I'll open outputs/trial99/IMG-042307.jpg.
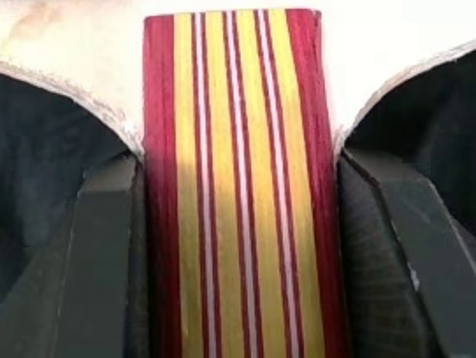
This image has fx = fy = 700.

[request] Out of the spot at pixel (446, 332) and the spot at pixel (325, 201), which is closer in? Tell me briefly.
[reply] The nearer one is the spot at pixel (446, 332).
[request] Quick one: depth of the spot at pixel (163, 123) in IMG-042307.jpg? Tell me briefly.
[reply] About 9.1 centimetres from the camera.
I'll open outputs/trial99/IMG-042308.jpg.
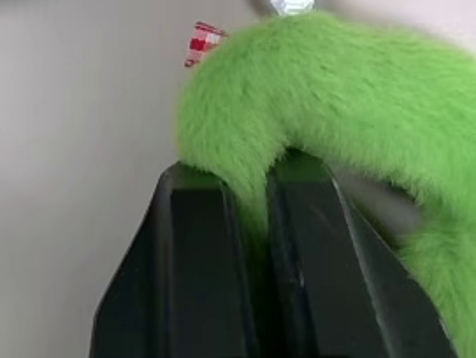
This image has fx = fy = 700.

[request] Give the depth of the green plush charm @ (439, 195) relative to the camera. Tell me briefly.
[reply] It's about 9.2 centimetres away.
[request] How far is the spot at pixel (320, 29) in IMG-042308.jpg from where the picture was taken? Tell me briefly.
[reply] Looks like 9.1 centimetres.
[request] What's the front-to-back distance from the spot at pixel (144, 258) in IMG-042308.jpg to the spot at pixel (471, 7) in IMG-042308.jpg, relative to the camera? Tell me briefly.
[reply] 4.6 centimetres farther.
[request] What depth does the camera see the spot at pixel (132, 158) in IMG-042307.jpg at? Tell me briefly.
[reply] Approximately 8.8 centimetres.
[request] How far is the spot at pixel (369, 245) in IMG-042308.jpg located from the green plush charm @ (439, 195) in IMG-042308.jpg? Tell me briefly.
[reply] 2.2 centimetres or so.
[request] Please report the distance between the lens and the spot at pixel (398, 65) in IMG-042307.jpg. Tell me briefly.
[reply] Estimated at 10.0 centimetres.
